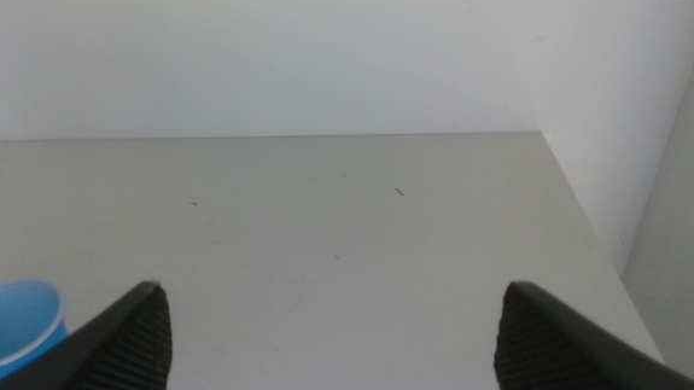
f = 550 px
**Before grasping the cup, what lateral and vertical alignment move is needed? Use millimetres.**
left: 209 mm, down: 152 mm

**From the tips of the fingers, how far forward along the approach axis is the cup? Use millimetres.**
approximately 204 mm

